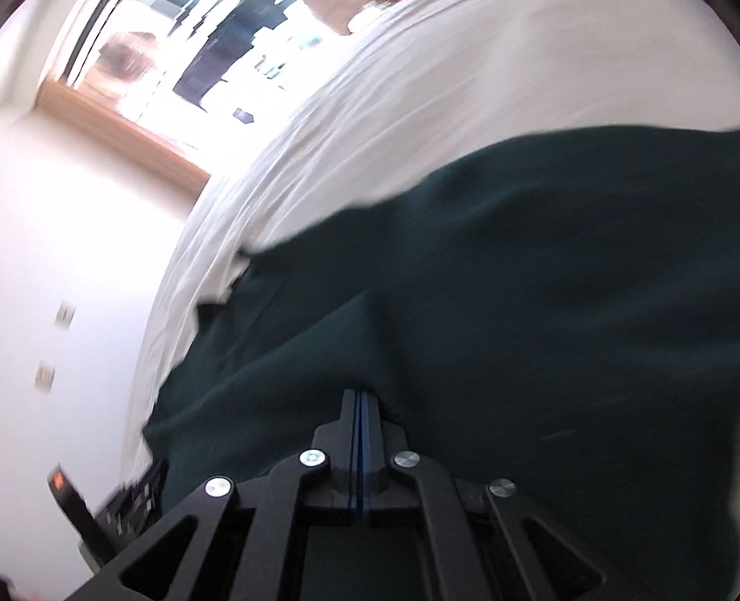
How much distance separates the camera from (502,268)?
0.131 metres

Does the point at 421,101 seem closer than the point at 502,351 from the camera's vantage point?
No

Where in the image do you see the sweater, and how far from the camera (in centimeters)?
(538, 281), 11.8 centimeters

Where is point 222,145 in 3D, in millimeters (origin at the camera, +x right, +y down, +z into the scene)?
(-1385, -1492, 2464)

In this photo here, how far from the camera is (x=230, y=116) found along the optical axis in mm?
2433

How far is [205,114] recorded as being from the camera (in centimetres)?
230.7

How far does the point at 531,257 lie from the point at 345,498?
4.71 inches

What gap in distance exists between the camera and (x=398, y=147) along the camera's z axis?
254 millimetres

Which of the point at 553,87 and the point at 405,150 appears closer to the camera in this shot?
the point at 553,87

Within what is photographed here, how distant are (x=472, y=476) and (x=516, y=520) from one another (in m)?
0.049

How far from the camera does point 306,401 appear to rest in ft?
0.522

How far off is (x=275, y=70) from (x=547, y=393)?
251.9cm

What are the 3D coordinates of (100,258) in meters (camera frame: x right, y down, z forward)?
(-1.453, -0.250, 1.204)

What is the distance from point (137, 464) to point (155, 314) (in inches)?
17.32

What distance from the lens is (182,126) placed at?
7.230ft

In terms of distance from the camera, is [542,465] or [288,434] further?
[288,434]

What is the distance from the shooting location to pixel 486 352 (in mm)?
120

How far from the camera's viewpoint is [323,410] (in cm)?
15.4
